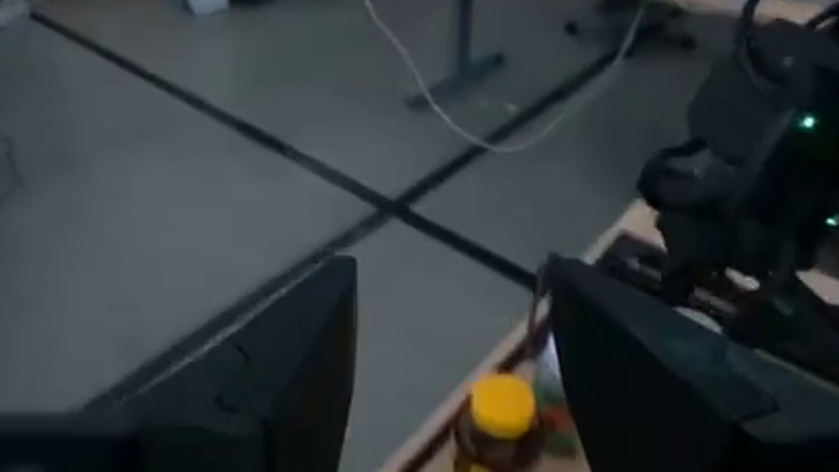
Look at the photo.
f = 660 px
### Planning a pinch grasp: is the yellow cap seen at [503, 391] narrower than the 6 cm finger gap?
Yes.

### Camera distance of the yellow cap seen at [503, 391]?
Approx. 50.0 cm.

